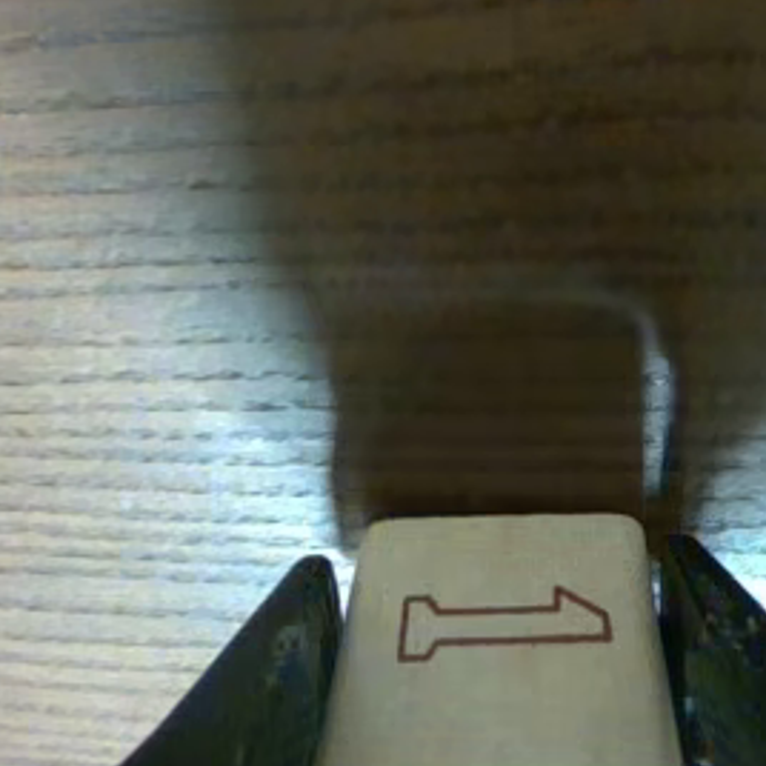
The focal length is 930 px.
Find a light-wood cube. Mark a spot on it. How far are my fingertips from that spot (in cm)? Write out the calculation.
Where the fingertips would meet: at (474, 630), depth ~ 9.5 cm
Light-wood cube: at (493, 621), depth ~ 8.3 cm
Ahead = object depth - fingertip depth = 8.3 - 9.5 = -1.2 cm
Right of the fingertips ~ 0.2 cm
Down from the fingertips ~ -0.5 cm
Distance = sqrt(ahead**2 + right**2 + down**2) = sqrt((-1.2)**2 + 0.2**2 + (-0.5)**2) = 1.3 cm
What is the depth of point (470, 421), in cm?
9.3
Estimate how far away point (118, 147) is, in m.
0.084
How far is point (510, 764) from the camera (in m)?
0.074
